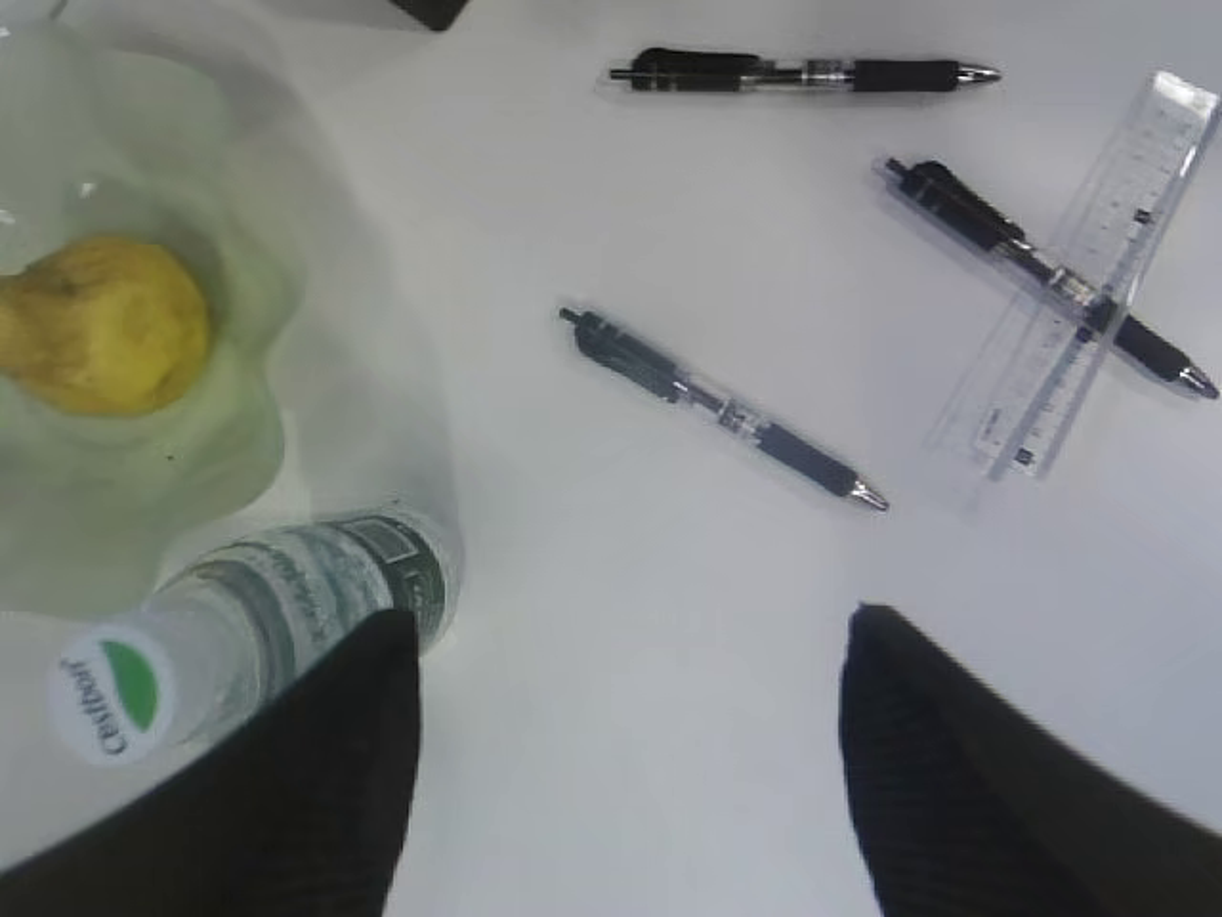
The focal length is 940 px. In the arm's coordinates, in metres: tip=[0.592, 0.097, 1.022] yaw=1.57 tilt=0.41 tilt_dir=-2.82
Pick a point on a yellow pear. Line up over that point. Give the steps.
Yellow pear: at (104, 319)
Spot straight below the gripper: (707, 523)
Gap right in the image ~ -0.209 m
Gap up in the image ~ 0.072 m
Image right, in the arm's axes = (cos(yaw), sin(yaw)) = (cos(1.57), sin(1.57)) = (0.001, 1.000)
Image up, in the arm's axes = (-sin(yaw), cos(yaw)) = (-1.000, 0.001)
Move = gap right * image right + gap up * image up = -0.209 * (0.001, 1.000) + 0.072 * (-1.000, 0.001) = (-0.072, -0.209) m
Goal = tip + move = (0.592, 0.097) + (-0.072, -0.209) = (0.520, -0.112) m
Length of the move = sqrt((-0.072)**2 + (-0.209)**2) = 0.221 m
Lined up already (within 0.02 m)? 0.221 >= 0.02, so no
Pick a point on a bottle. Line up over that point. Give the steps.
Bottle: at (184, 667)
Spot straight below the gripper: (707, 523)
Gap right in the image ~ -0.106 m
Gap up in the image ~ -0.020 m
Image right, in the arm's axes = (cos(yaw), sin(yaw)) = (cos(1.57), sin(1.57)) = (0.001, 1.000)
Image up, in the arm's axes = (-sin(yaw), cos(yaw)) = (-1.000, 0.001)
Move = gap right * image right + gap up * image up = -0.106 * (0.001, 1.000) + (-0.020) * (-1.000, 0.001) = (0.020, -0.106) m
Goal = tip + move = (0.592, 0.097) + (0.020, -0.106) = (0.612, -0.009) m
Length of the move = sqrt(0.020**2 + (-0.106)**2) = 0.108 m
Lined up already (within 0.02 m)? 0.108 >= 0.02, so no
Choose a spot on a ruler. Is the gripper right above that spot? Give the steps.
Ruler: at (1016, 405)
Spot straight below the gripper: (707, 523)
Gap right in the image ~ 0.114 m
Gap up in the image ~ 0.046 m
Image right, in the arm's axes = (cos(yaw), sin(yaw)) = (cos(1.57), sin(1.57)) = (0.001, 1.000)
Image up, in the arm's axes = (-sin(yaw), cos(yaw)) = (-1.000, 0.001)
Move = gap right * image right + gap up * image up = 0.114 * (0.001, 1.000) + 0.046 * (-1.000, 0.001) = (-0.046, 0.114) m
Goal = tip + move = (0.592, 0.097) + (-0.046, 0.114) = (0.546, 0.211) m
Length of the move = sqrt((-0.046)**2 + 0.114**2) = 0.123 m
Lined up (within 0.02 m)? 0.123 >= 0.02, so no
